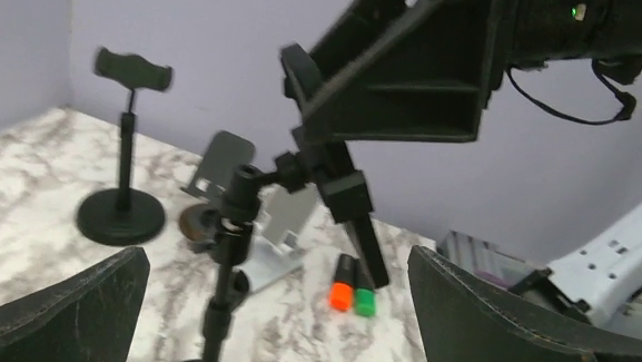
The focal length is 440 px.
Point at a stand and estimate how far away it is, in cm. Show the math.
Location: (117, 217)
Edge pixels: (117, 245), (141, 58)
Apparent size = sqrt((141 - 117)^2 + (245 - 58)^2) = 189 px
Physical size ≈ 22.6 cm
Depth = focal length * physical size / apparent size = 440 * 22.6 / 189 = 52.6 cm
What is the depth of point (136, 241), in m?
0.547
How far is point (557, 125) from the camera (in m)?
0.660
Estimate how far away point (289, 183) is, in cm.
26.2
